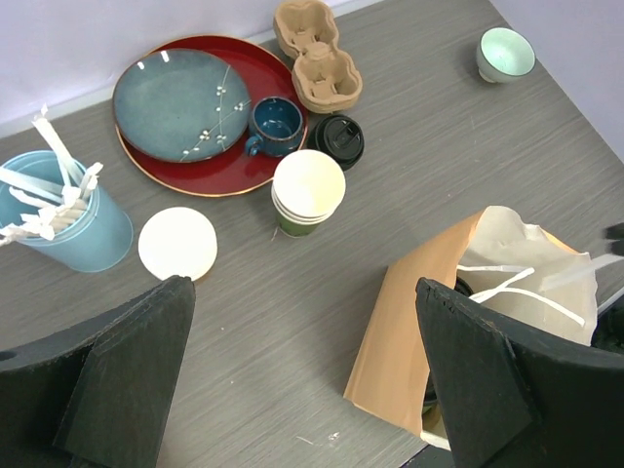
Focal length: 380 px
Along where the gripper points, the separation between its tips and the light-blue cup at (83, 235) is 193 mm.
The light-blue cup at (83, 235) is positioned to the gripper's left.
